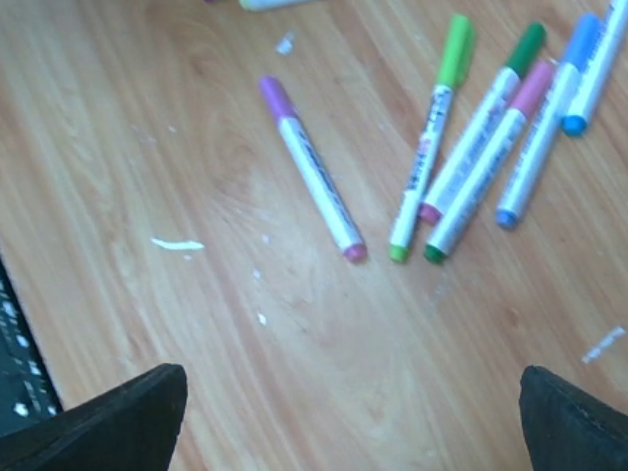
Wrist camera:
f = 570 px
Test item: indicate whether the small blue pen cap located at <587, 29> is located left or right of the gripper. Right.
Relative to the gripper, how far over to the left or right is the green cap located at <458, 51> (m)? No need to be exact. Right 0.05 meters.
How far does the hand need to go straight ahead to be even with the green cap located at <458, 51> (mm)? 229 millimeters.
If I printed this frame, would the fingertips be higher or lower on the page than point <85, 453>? Higher.
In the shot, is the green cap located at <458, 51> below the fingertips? No.
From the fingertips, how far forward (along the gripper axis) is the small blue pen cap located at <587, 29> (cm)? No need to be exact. 23 centimeters.
